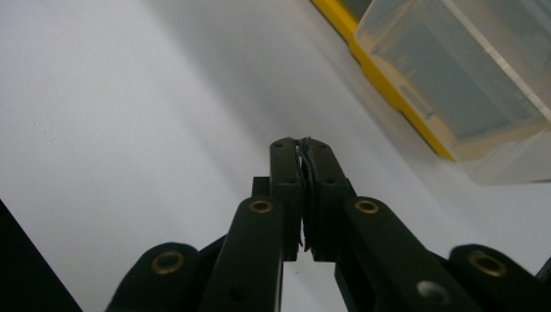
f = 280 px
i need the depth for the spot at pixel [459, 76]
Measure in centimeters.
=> approx. 21.5 cm
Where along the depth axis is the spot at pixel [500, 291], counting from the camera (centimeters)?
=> approx. 5.1 cm
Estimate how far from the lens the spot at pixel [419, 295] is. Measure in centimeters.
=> approx. 4.7 cm
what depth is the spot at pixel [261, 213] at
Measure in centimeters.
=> approx. 7.1 cm
